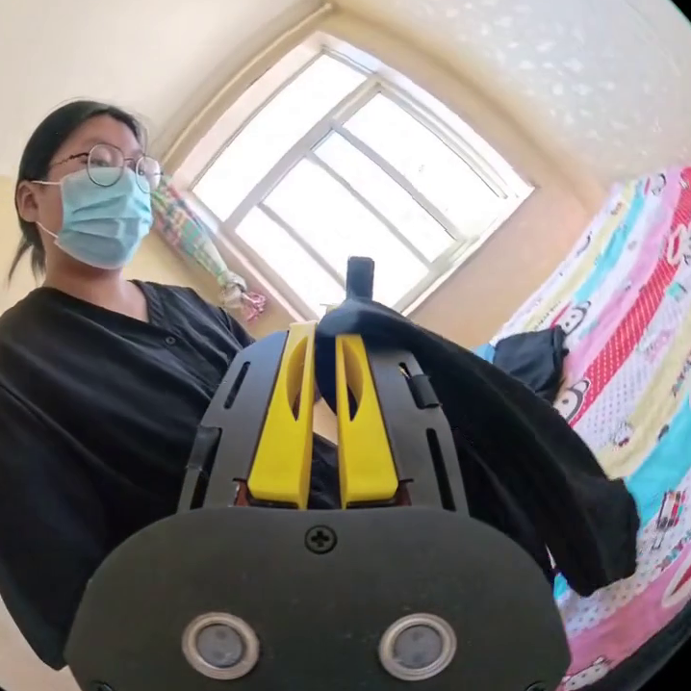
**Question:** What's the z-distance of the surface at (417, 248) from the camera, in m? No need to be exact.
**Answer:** 1.88 m

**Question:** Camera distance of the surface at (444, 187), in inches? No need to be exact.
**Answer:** 69 in

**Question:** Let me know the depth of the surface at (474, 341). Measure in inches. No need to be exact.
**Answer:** 65 in

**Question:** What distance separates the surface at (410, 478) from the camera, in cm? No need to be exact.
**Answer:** 6 cm

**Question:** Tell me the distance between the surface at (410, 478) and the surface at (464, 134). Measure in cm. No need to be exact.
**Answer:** 233 cm

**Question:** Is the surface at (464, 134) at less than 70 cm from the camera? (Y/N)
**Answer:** N

